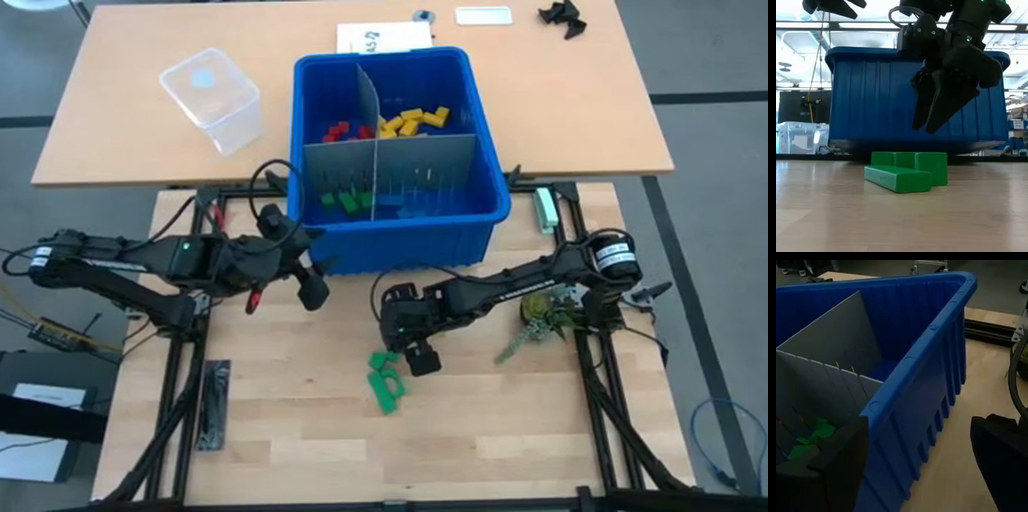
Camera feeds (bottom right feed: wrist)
Work out how far left or right the divider located at (822, 337) is from the claw.
1: 0.158 metres right
2: 0.158 metres left
Answer: 2
how far forward along the gripper's axis is the divider located at (822, 337) relative to the finger tips
1: 0.163 metres
2: 0.330 metres
Answer: 2
